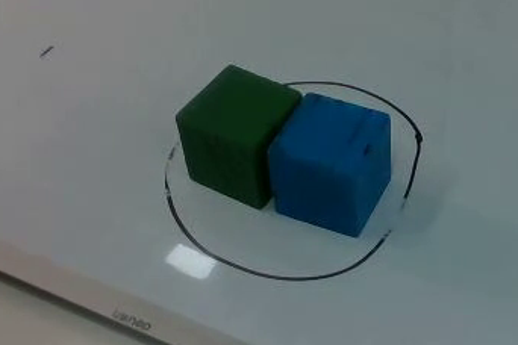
[request] I'm curious how wide the green cube seen at column 237, row 132 is. Use centimeters. Roughly is fine. Just the number.
[reply] 5
[request] How far away from the viewer does the blue cube seen at column 332, row 164 sit? Use centimeters. Roughly is fine. Just the number.
[reply] 46
[request] How long would a straight line from the blue cube seen at column 332, row 164 to the green cube seen at column 237, row 132 be? Use centimeters. Roughly is fine. Just the number.
[reply] 6
[request] I want to know how far the green cube seen at column 237, row 132 is from the camera. Use centimeters. Roughly is fine. Just the number.
[reply] 48
